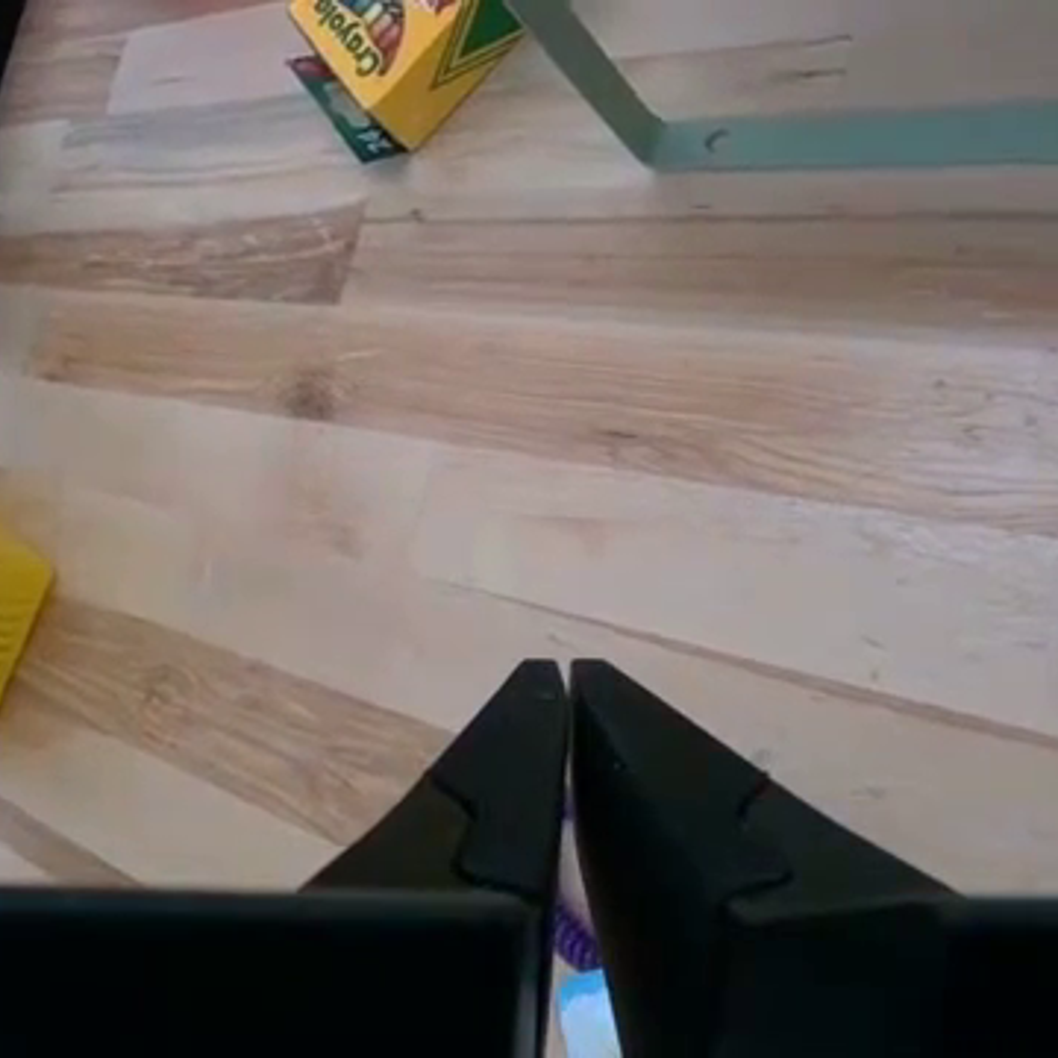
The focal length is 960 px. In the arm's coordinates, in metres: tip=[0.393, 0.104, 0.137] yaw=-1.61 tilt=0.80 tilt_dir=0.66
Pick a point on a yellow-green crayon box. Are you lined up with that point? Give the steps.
Yellow-green crayon box: at (409, 54)
Spot straight below the gripper: (856, 724)
Error right in the image ≈ -0.119 m
Error up in the image ≈ 0.219 m
Image right, in the arm's axes = (cos(yaw), sin(yaw)) = (cos(-1.61), sin(-1.61)) = (-0.039, -0.999)
Image up, in the arm's axes = (-sin(yaw), cos(yaw)) = (0.999, -0.039)
Move = error right × image right + error up × image up = -0.119 × (-0.039, -0.999) + 0.219 × (0.999, -0.039) = (0.223, 0.110) m
New position = tip + move = (0.393, 0.104) + (0.223, 0.110) = (0.616, 0.214) m
Distance to move = √(0.223² + 0.110²) = 0.249 m
Lined up (within 0.02 m)? 0.249 ≥ 0.02, so no
